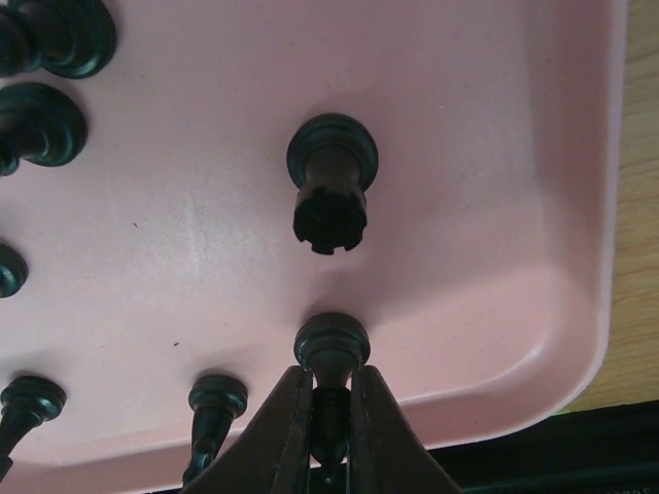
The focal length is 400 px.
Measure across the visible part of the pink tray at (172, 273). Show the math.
True span ~ 13.2 cm
Opposite edges: (15, 247), (613, 247)
Span in the image = 613 - 15 = 598 px
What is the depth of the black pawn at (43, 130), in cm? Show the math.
True span ~ 1.5 cm
Opposite edges: (43, 84), (43, 165)
Span in the image = 165 - 84 = 81 px
Depth = focal length * true span / span in the image = 400 * 1.5 / 81 = 7.4 cm
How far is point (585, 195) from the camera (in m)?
0.078
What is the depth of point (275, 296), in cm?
10.3
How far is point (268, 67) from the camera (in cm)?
7.2
